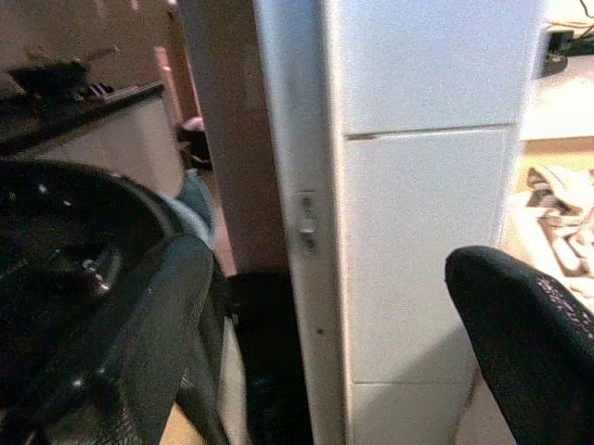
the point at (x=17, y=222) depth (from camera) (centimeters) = 21.1
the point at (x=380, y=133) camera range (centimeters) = 28.0
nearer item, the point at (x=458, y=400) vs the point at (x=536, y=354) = point at (x=536, y=354)
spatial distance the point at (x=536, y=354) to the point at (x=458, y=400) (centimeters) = 42.5
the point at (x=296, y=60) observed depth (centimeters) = 24.9
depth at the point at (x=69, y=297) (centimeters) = 19.3
